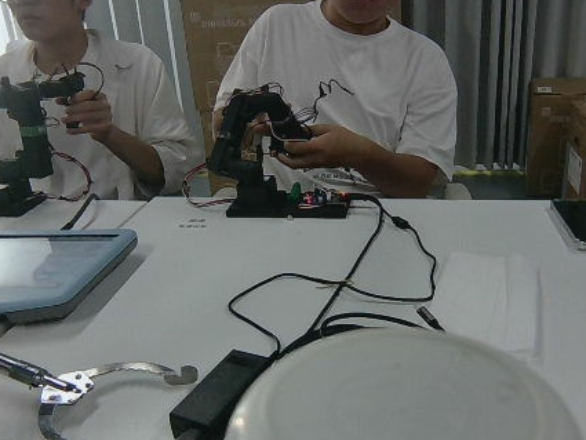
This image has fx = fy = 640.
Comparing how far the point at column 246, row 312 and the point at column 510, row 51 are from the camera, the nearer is the point at column 246, row 312.
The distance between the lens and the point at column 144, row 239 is 100 centimetres.
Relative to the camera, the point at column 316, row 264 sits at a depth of 88 centimetres.
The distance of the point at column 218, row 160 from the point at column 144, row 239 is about 18 centimetres.
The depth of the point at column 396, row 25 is 143 centimetres.
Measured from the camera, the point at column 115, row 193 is 145 centimetres away.
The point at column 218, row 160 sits 107 centimetres from the camera.
